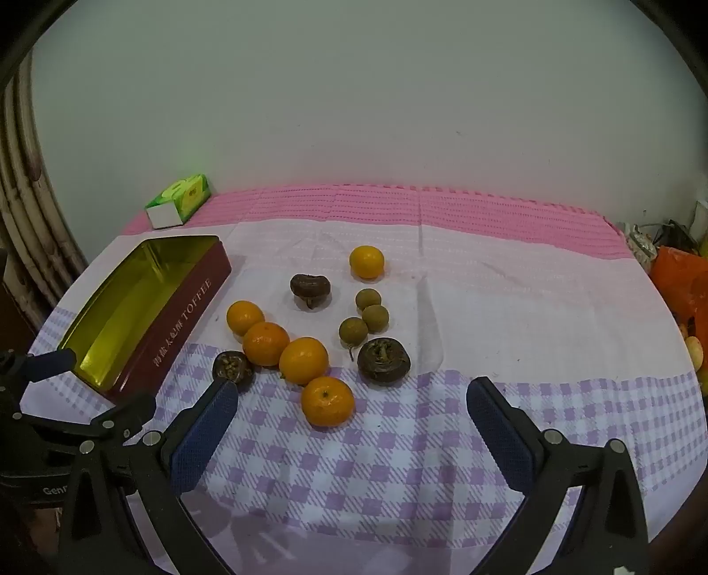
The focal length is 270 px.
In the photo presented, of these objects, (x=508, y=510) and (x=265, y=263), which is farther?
(x=265, y=263)

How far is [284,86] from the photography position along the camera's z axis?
371mm

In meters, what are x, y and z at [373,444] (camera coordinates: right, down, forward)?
(0.015, 0.106, 0.180)

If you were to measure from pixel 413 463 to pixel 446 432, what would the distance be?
0.106 feet

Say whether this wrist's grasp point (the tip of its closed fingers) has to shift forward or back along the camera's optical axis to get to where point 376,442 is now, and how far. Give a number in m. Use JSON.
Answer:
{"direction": "forward", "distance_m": 0.052}

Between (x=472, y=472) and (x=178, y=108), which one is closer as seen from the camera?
(x=472, y=472)

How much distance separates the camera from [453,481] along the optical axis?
14.3cm

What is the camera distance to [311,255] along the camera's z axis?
0.345 metres

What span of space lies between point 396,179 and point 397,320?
336mm

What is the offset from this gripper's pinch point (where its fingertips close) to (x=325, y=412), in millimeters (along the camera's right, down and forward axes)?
(-20, 40, 47)

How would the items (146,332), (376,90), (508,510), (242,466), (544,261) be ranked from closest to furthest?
(508,510)
(242,466)
(146,332)
(544,261)
(376,90)

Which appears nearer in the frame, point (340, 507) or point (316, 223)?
point (340, 507)

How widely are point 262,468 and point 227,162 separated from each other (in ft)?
1.867

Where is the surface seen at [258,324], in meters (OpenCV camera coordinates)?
(-0.082, 0.021, 0.226)

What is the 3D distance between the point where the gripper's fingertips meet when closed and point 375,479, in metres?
0.096

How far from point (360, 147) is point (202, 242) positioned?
0.325m

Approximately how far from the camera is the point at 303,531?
133 millimetres

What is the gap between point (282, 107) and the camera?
0.401 m

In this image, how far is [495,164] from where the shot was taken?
420mm

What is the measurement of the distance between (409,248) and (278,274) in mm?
170

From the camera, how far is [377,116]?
0.402 m

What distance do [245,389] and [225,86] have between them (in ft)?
1.771

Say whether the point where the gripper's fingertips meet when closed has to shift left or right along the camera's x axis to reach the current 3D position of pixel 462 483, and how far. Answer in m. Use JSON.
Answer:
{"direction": "right", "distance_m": 0.072}

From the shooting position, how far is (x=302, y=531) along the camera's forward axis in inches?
5.25

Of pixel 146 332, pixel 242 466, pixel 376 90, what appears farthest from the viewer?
pixel 376 90

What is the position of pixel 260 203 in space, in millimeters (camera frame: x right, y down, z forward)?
(-175, -185, 477)

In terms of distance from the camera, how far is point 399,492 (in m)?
0.153
